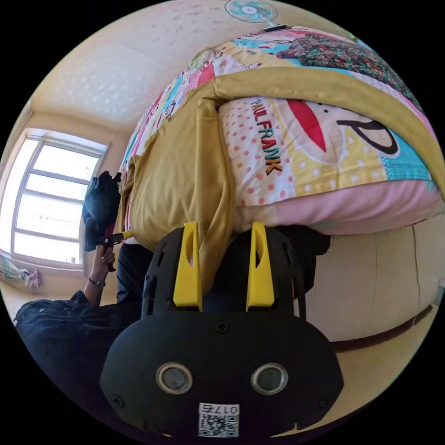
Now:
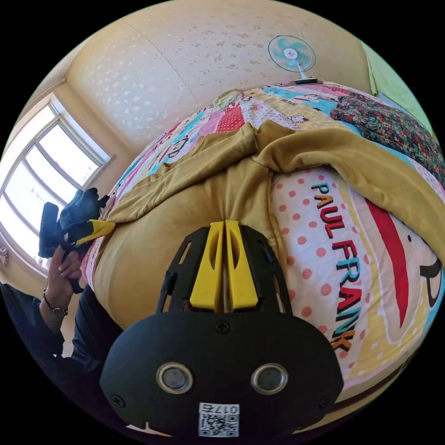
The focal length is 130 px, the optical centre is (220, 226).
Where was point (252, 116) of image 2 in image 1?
[221, 71]
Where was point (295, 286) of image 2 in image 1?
[236, 145]
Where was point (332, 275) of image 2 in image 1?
[255, 136]
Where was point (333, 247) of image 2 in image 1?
[256, 125]
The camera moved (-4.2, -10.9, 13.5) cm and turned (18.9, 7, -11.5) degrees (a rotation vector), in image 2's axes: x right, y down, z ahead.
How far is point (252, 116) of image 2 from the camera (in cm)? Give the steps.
In image 1: (221, 71)
Lens distortion: too large to triangulate
Estimated depth ≈ 35.4 cm
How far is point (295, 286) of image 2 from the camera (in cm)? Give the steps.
In image 1: (236, 145)
Lens distortion: too large to triangulate
Estimated depth ≈ 9.0 cm
